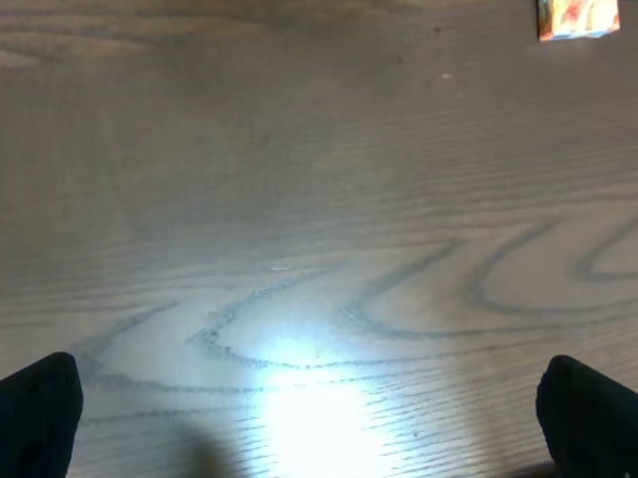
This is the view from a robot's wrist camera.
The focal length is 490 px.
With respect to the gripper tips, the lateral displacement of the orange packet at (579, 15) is 205 mm right.
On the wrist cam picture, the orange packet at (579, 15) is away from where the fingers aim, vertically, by 46 mm up.
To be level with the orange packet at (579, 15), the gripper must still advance 319 mm.
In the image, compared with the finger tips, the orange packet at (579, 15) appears higher.
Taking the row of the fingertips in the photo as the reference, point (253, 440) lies below it.
